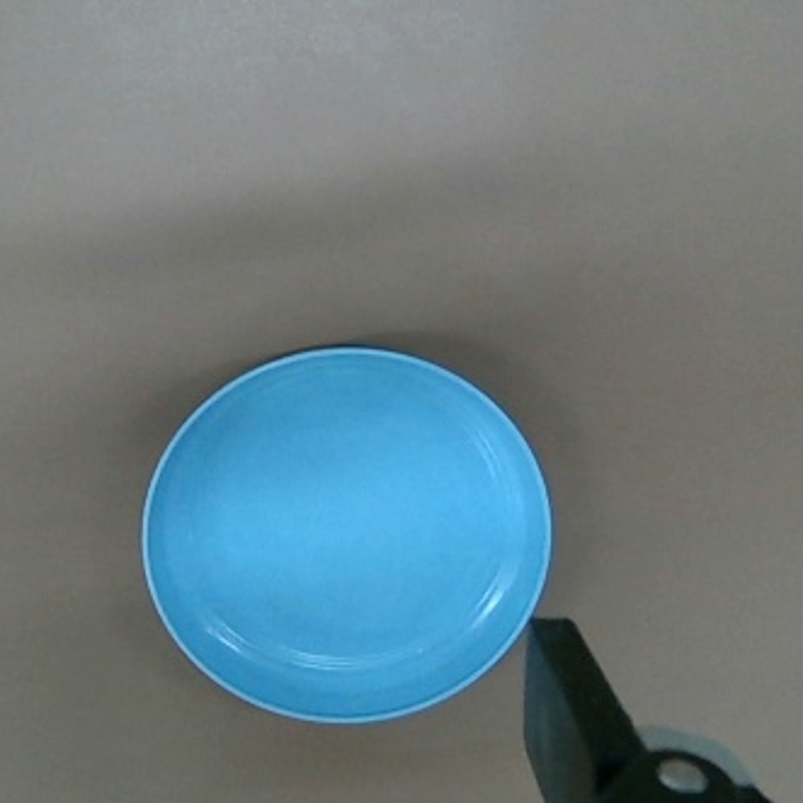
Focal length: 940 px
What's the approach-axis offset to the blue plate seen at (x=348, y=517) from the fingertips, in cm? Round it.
Around 31 centimeters forward.
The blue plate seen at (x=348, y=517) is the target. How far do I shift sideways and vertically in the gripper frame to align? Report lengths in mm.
Move the gripper 29 millimeters to the right and 83 millimeters down.
